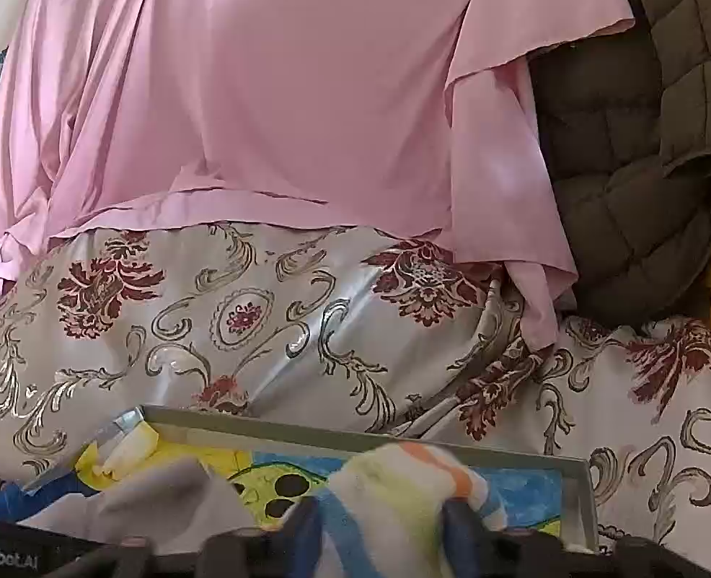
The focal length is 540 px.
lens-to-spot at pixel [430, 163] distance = 33.3 inches
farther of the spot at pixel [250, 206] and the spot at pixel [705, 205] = the spot at pixel [250, 206]
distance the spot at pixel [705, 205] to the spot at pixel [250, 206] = 20.7 inches
